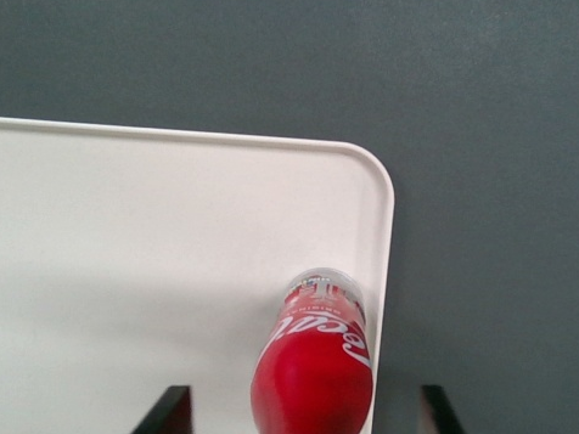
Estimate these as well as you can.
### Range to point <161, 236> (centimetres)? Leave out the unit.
29.7

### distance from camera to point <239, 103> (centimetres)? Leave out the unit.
28.7

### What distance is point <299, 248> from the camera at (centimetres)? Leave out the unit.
29.0

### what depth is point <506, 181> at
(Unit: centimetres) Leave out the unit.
27.9

